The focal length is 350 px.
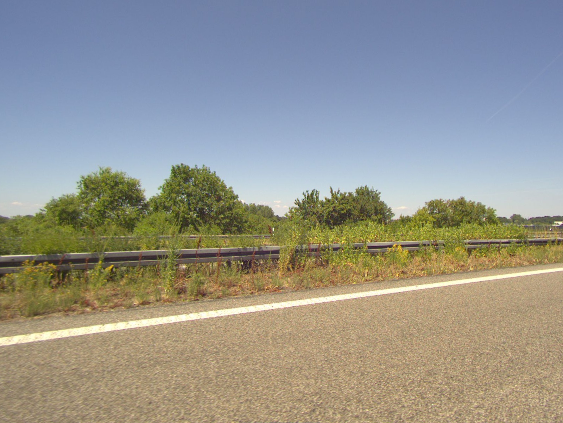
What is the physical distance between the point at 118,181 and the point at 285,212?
17022 mm

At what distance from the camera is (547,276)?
8827 millimetres

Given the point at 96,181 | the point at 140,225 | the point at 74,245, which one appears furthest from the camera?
the point at 96,181

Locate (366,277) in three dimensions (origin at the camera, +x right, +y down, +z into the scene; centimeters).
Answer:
(204, 152, 823)

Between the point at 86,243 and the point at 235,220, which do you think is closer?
the point at 86,243

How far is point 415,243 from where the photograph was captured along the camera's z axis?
11375 millimetres

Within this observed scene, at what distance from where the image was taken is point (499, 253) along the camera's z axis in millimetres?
11911

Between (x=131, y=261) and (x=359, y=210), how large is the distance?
37546 millimetres

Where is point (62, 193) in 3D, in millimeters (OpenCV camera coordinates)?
(-19198, -1511, 30736)

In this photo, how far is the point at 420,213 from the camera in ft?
158

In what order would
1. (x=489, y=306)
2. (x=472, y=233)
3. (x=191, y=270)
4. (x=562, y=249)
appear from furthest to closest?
1. (x=562, y=249)
2. (x=472, y=233)
3. (x=191, y=270)
4. (x=489, y=306)

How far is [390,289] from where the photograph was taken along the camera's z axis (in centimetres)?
694

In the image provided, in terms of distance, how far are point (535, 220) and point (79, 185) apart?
3542 centimetres

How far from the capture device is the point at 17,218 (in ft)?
90.7

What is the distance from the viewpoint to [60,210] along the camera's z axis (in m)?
29.1

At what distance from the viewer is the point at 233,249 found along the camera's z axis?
8166mm

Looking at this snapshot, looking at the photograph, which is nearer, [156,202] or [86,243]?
[86,243]

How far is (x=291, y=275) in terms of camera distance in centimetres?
817

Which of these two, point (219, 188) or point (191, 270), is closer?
point (191, 270)

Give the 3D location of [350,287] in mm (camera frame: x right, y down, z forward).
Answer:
(1435, 1494, 7098)

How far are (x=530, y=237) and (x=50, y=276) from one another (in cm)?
1714

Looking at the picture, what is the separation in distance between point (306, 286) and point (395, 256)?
3.43 meters

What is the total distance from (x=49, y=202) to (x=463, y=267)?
30.9m
